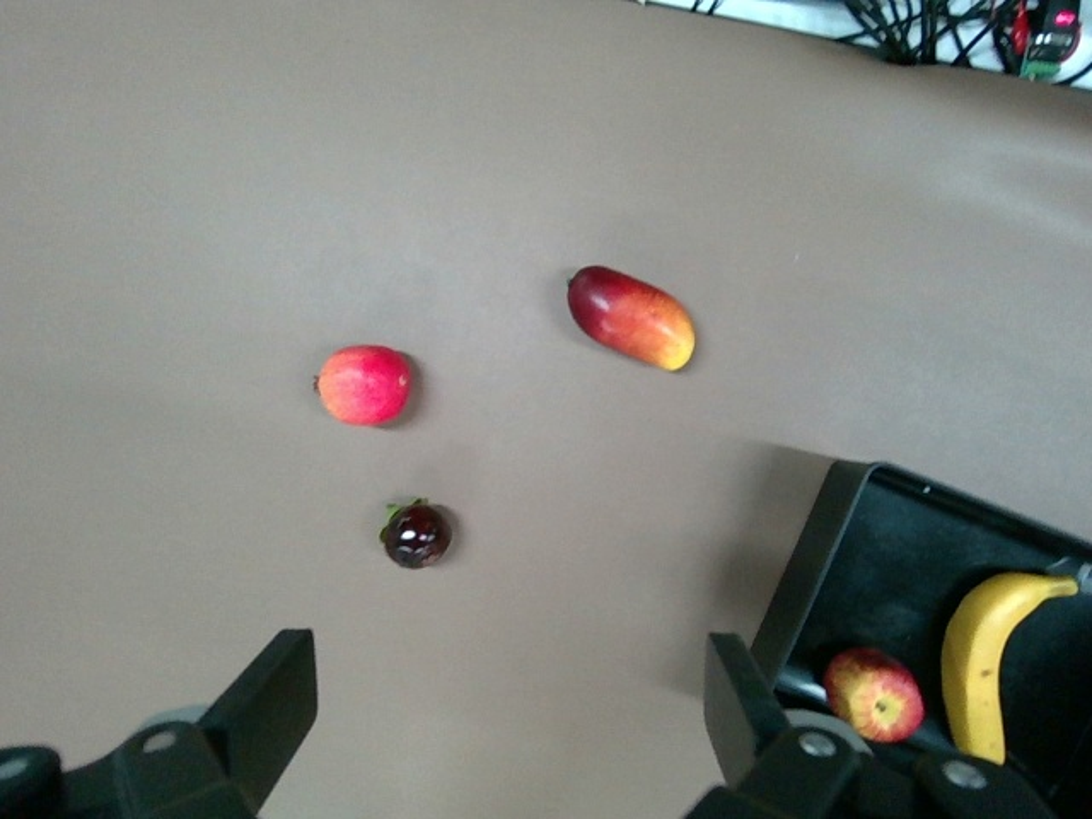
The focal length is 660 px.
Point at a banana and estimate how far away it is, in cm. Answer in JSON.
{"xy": [990, 657], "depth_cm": 56.1}
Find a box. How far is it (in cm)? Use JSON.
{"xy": [818, 550], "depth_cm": 54.4}
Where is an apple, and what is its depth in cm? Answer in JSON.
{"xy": [876, 695], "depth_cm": 54.5}
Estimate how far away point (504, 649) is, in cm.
64.3
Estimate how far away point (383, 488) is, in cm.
64.4
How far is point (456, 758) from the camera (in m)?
0.655
